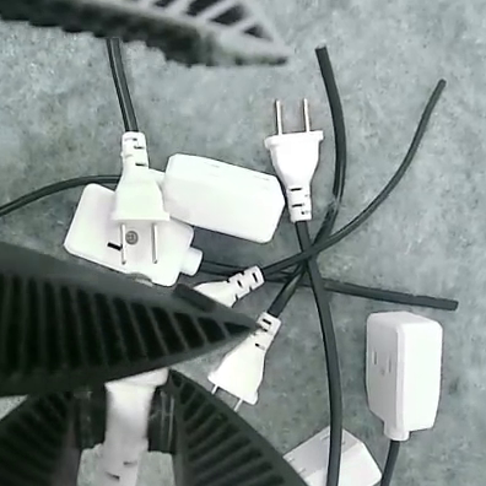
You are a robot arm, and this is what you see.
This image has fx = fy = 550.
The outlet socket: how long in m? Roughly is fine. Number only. 0.06
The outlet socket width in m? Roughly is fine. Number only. 0.03
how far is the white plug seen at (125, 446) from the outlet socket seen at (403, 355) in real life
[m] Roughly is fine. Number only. 0.15
